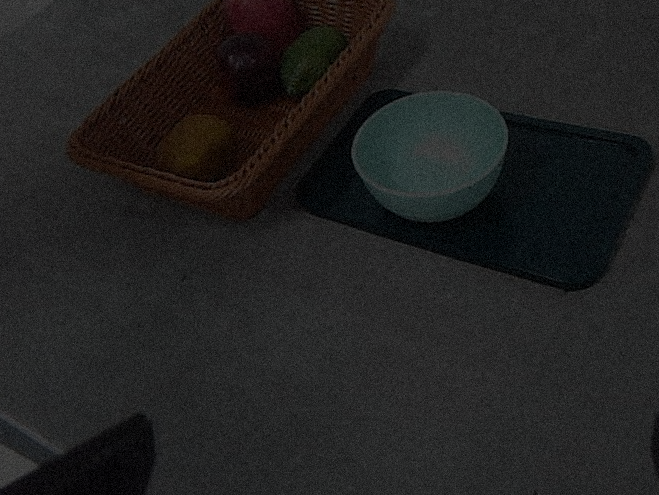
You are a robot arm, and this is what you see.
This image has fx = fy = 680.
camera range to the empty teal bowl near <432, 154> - 564mm
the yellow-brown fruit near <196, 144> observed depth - 586mm
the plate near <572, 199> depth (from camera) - 519mm
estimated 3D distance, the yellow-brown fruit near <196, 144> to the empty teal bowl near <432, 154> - 196mm
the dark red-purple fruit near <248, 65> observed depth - 640mm
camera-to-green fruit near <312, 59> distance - 629mm
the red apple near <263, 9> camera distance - 670mm
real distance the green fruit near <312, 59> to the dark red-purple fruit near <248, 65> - 60mm
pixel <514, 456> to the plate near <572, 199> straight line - 217mm
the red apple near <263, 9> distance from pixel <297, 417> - 404mm
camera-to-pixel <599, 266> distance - 470mm
